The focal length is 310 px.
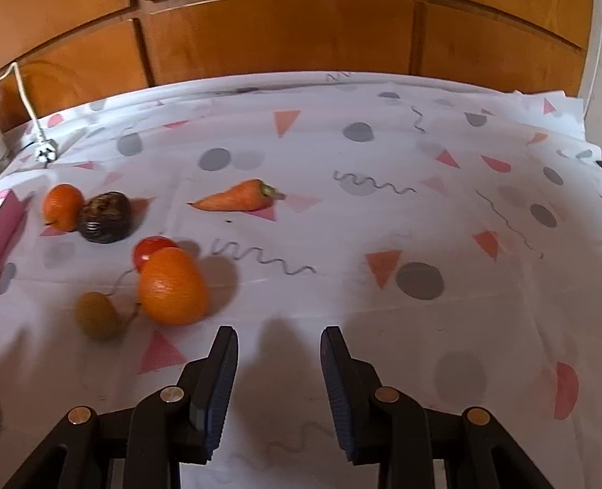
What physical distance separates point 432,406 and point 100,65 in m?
0.542

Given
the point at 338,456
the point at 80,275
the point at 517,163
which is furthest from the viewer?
the point at 517,163

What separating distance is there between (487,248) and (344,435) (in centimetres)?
17.5

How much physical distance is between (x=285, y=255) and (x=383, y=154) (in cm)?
14.7

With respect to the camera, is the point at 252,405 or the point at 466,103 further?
the point at 466,103

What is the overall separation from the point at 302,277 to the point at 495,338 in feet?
0.387

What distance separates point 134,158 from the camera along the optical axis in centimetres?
27.4

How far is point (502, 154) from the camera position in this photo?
283 millimetres

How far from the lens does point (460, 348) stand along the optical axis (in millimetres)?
142

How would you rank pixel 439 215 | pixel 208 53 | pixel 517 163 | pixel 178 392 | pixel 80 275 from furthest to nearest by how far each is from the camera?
pixel 208 53 > pixel 517 163 > pixel 439 215 > pixel 80 275 > pixel 178 392

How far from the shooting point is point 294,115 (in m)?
0.277

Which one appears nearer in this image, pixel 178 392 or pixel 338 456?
pixel 178 392

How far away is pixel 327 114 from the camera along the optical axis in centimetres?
28.2

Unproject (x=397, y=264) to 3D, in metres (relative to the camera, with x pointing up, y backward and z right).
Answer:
(-0.012, -0.184, 0.059)

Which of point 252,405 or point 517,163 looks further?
point 517,163

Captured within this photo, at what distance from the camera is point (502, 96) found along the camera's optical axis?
362 millimetres

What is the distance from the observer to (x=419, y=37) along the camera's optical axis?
350 mm

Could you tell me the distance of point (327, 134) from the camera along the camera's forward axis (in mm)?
287

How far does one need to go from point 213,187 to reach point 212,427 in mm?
203

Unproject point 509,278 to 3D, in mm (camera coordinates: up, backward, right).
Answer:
(-21, -172, 138)

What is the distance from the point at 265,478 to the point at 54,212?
23.0 centimetres

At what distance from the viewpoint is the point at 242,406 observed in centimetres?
12.5

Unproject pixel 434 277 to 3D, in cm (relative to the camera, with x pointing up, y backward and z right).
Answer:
(-1.9, -17.6, 8.1)
